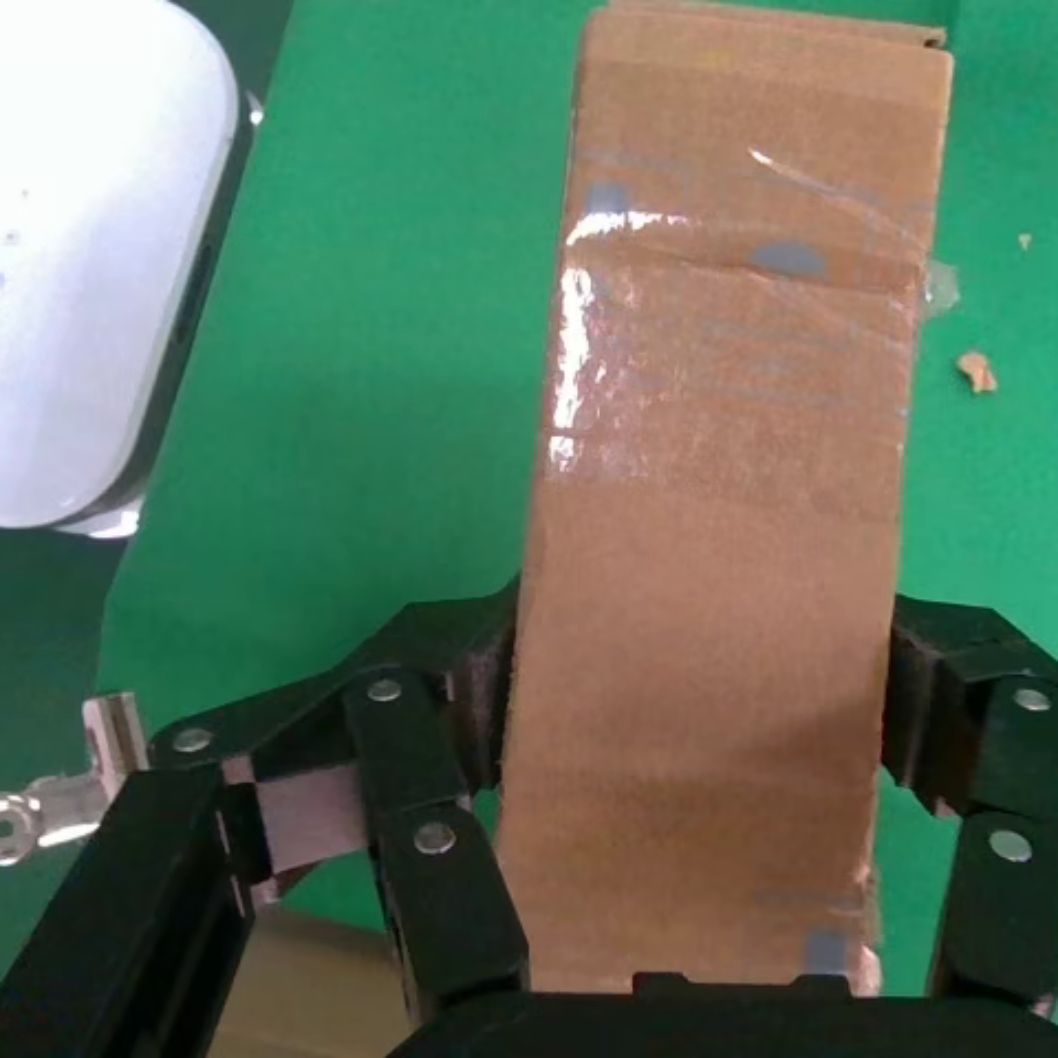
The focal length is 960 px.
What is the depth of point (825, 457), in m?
0.127
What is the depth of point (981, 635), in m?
0.131
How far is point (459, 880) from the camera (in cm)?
8.5
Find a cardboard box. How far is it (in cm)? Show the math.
Pixel: (757, 115)
Opposite edges: (534, 489), (897, 519)
Size in pixels = sqrt((897 - 534)^2 + (519 - 489)^2) = 364 px
True size: about 4.8 cm
Depth = focal length * true size / size in pixels = 960 * 4.8 / 364 = 12.7 cm
